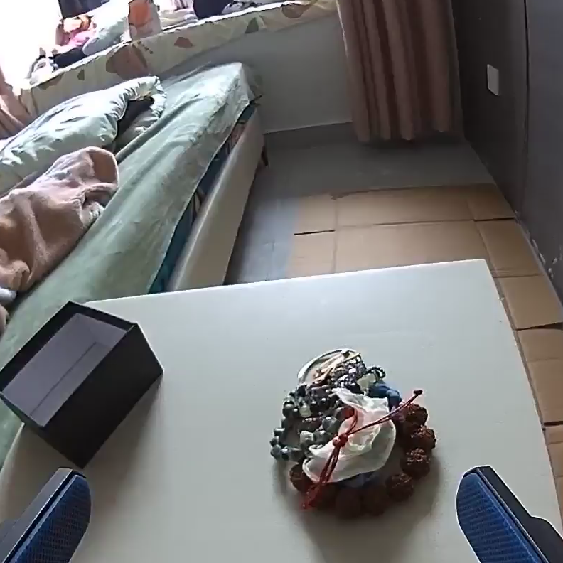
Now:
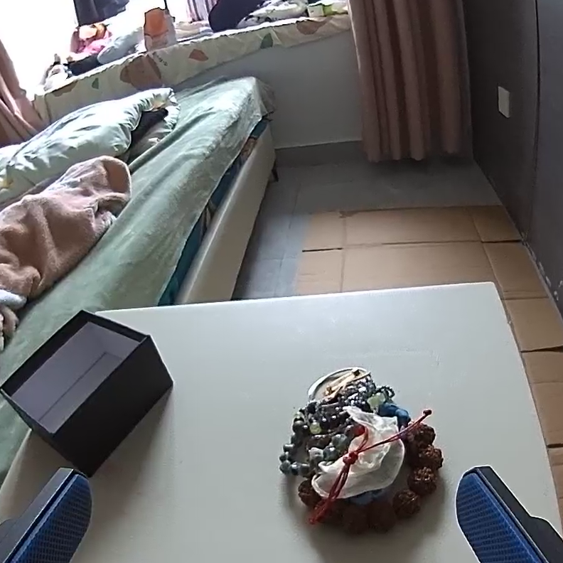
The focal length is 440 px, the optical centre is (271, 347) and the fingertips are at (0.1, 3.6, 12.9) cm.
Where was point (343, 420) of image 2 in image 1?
[333, 402]
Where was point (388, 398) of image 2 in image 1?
[379, 379]
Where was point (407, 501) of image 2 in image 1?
[400, 483]
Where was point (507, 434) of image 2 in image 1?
[501, 414]
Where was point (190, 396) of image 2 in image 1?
[180, 383]
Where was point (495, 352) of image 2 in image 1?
[488, 331]
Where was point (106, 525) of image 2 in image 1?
[99, 516]
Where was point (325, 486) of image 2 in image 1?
[316, 470]
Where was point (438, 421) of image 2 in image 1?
[430, 402]
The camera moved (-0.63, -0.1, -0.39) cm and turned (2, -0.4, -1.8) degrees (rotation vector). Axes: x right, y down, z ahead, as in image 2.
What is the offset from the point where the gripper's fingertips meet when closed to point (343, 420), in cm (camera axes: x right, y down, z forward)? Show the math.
Match in image 1: (333, 402)
Lens distortion: small
Without the rotation = (333, 402) rotated by (-2, 0.4, 1.8) degrees = (334, 420)
Shift in x = 334 - 343 = -9 px, too small to triangulate
Depth by eye ≈ 28.4 cm
Right of the camera = (x - centre x) * depth / focal length = (343 - 271) * 28.4 / 440 = 4.6 cm
Down from the camera = (y - centre y) * depth / focal length = (420 - 347) * 28.4 / 440 = 4.7 cm
Offset = (right, down, depth) - fingertips = (4.6, 4.7, 28.4) - (0.1, 3.6, 12.9) = (4.5, 1.1, 15.5) cm
Between the fingers? no
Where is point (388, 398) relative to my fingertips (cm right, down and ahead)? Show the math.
Match in image 1: (379, 379)
Lens distortion: small
Without the rotation = (379, 379) rotated by (-2, 0.4, 1.8) degrees = (381, 398)
Shift in x = 381 - 388 = -7 px, too small to triangulate
Depth by eye ≈ 30.3 cm
Right of the camera ≈ 8.3 cm
Down from the camera ≈ 3.6 cm
Offset = (right, down, depth) - fingertips = (8.3, 3.6, 30.3) - (0.1, 3.6, 12.9) = (8.2, 0.0, 17.4) cm
Between the fingers? no
